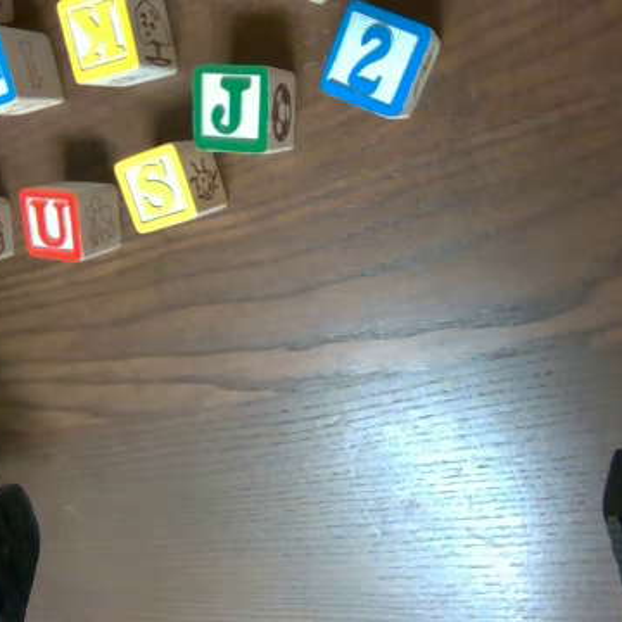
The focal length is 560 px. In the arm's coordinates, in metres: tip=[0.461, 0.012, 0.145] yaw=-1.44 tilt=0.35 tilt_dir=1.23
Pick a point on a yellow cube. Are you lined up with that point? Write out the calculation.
Yellow cube: pixel (120, 44)
Where the gripper would land: (414, 298)
Error right in the image ≈ -0.109 m
Error up in the image ≈ 0.098 m
Image right, in the arm's axes = (cos(yaw), sin(yaw)) = (cos(-1.44), sin(-1.44)) = (0.130, -0.991)
Image up, in the arm's axes = (-sin(yaw), cos(yaw)) = (0.991, 0.130)
Move = error right * image right + error up * image up = -0.109 * (0.130, -0.991) + 0.098 * (0.991, 0.130) = (0.083, 0.121) m
Target = tip + move = (0.461, 0.012) + (0.083, 0.121) = (0.544, 0.133) m
Length of the move = sqrt(0.083^2 + 0.121^2) = 0.147 m
Lined up (within 0.02 m)? 0.147 >= 0.02, so no
